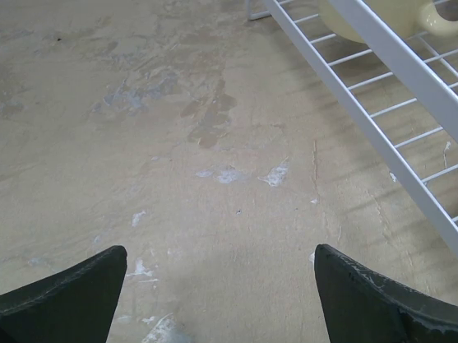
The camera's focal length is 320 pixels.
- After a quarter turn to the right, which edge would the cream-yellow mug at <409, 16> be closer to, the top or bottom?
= bottom
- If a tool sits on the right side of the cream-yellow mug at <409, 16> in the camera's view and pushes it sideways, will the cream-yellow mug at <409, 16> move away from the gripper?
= no
